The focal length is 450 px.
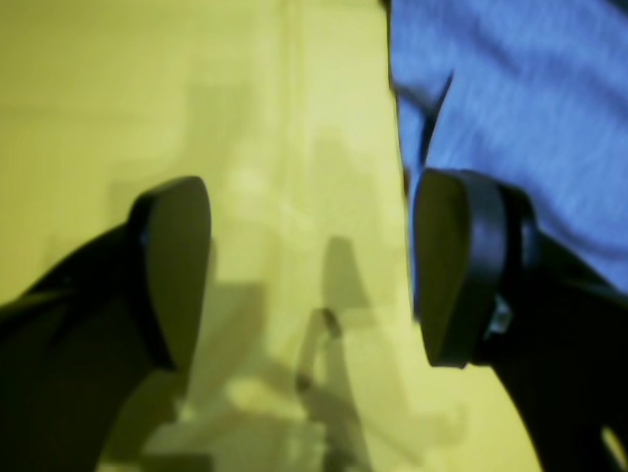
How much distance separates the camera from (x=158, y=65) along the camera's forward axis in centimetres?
24.5

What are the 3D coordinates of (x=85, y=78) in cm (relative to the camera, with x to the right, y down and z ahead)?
(-12.0, -8.3, 24.0)

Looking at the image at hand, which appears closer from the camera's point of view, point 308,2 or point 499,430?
point 499,430

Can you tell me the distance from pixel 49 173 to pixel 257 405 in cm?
15.0

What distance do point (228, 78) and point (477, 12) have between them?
14.4 centimetres

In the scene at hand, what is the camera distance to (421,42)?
9.62 inches

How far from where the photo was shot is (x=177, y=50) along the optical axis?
24.9 cm

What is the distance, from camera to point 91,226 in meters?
0.216

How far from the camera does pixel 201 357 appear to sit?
0.195m

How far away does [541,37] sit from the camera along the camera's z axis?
0.244 meters

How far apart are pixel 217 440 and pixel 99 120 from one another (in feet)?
0.545

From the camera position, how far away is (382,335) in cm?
19.6

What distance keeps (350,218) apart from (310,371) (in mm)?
73

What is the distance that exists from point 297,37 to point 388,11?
0.181ft

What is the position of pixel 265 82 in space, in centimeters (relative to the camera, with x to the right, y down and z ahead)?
(-2.6, -8.1, 24.1)

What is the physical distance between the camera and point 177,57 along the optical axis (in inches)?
9.72

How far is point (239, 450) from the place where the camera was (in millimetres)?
182

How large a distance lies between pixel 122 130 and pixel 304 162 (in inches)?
3.73

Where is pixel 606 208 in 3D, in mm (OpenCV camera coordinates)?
(137, -13, 208)
